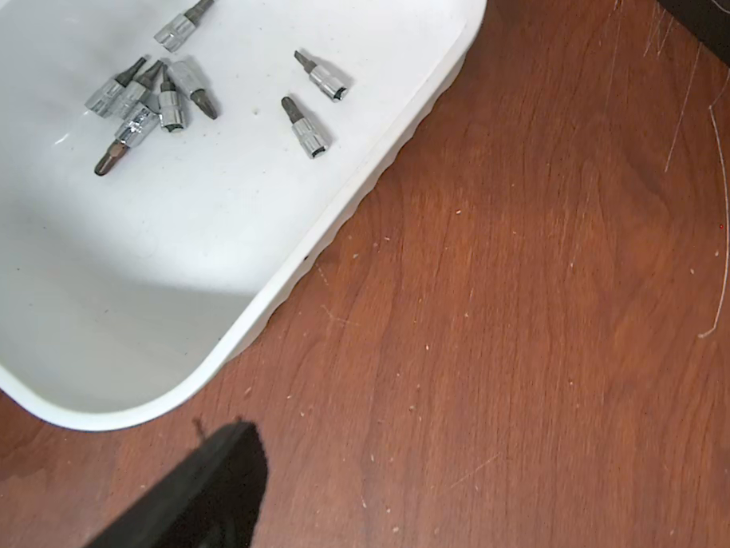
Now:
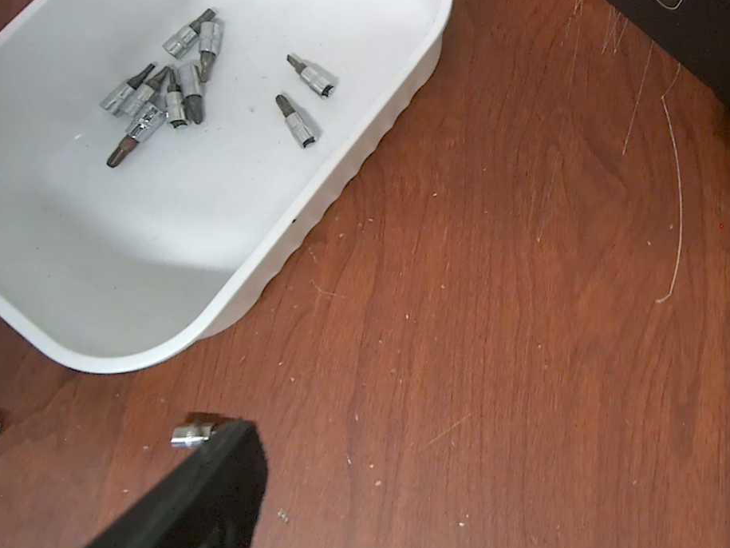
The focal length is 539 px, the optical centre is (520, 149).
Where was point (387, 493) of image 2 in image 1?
[405, 540]
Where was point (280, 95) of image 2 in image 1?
[287, 97]
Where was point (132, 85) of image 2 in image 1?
[120, 83]
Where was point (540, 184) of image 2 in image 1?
[574, 203]
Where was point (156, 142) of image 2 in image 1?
[149, 148]
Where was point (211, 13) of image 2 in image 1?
[208, 1]
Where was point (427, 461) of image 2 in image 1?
[448, 506]
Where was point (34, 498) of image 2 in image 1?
[22, 540]
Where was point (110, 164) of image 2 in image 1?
[98, 172]
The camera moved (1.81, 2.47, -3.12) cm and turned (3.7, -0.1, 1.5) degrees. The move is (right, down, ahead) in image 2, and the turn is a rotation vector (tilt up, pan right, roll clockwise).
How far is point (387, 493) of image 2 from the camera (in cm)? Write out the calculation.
Same point in image 1: (405, 540)
Lens distortion: small, but non-square pixels can throw off triangulation
Depth by eye ≈ 26.5 cm
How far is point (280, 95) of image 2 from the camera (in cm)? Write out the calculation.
Same point in image 1: (287, 97)
Lens distortion: small
With the camera's turn undone = (287, 97) rotated by (-3.7, 0.1, -1.5) degrees = (288, 138)
Shift in y = 138 − 95 = 43 px
Pixels from centre = 138 − 149 = -11 px
Depth = (focal length × move down − pixels from centre × move ahead) ÷ shift = (539 × 2.47 − (-11) × (-3.12)) ÷ 43 = (1331.33 − 34.32) ÷ 43 = 1297.01 ÷ 43 = 30.2 cm
